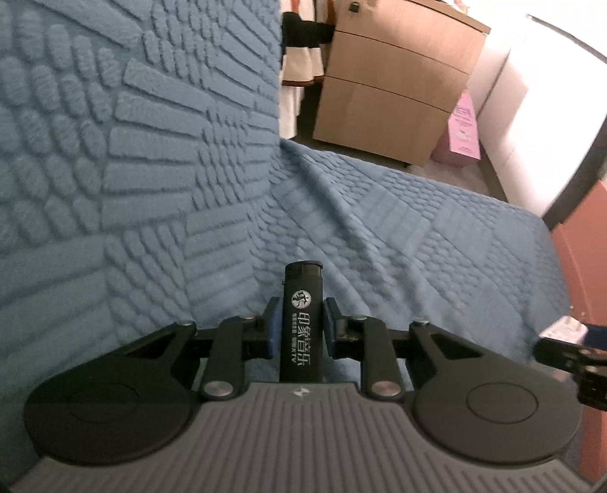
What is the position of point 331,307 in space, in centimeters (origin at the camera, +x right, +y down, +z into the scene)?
(1.3, 3.4, 13.1)

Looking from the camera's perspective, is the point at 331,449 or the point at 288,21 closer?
the point at 331,449

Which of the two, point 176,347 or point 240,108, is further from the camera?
point 240,108

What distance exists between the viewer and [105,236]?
75 mm

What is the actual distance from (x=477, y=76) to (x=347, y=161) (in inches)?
45.05

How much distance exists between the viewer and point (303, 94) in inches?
32.80

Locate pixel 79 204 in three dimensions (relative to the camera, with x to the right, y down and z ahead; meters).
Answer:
(-0.064, -0.009, 0.061)

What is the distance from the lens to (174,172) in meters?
0.11

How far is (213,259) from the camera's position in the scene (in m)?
0.16

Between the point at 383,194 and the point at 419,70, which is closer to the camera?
the point at 383,194

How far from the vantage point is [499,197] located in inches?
35.76

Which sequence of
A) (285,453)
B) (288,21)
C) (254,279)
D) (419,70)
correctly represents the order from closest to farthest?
(285,453) < (254,279) < (288,21) < (419,70)

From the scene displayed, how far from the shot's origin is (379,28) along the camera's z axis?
568 mm

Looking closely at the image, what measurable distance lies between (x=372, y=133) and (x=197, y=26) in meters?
0.84

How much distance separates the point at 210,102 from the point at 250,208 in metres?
0.09

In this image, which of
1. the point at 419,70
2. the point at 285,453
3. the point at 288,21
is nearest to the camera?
the point at 285,453

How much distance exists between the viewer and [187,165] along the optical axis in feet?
0.39

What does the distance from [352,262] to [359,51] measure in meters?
0.68

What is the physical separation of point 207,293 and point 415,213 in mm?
198

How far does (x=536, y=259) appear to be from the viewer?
0.791ft

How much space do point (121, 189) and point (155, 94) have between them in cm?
3.8

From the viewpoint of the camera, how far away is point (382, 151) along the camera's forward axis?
899 millimetres

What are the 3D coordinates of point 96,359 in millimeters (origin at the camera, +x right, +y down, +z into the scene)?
(-62, 36, 61)
